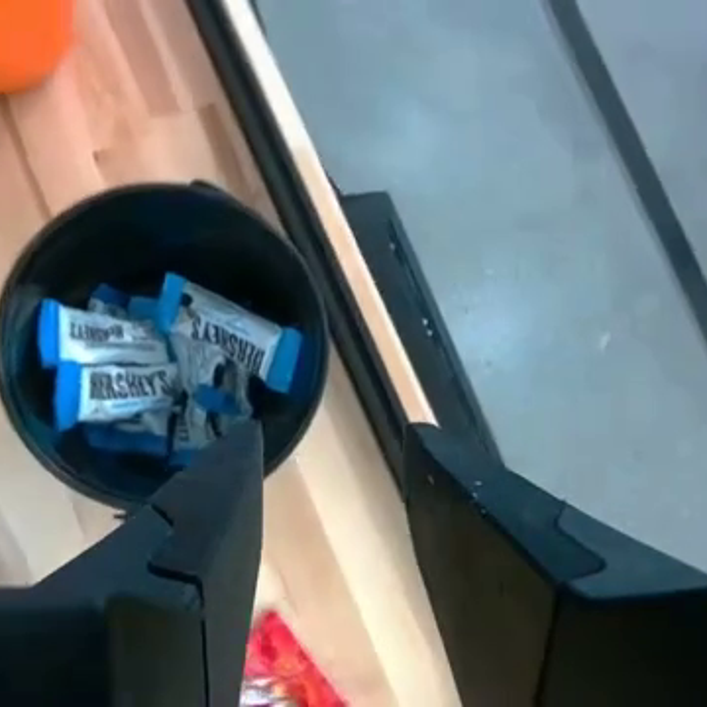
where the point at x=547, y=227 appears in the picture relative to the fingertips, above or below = above
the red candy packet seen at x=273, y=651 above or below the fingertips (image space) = below
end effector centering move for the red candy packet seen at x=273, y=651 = 2.0 cm to the left; 23.6 cm down
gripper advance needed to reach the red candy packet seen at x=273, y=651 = 18.8 cm
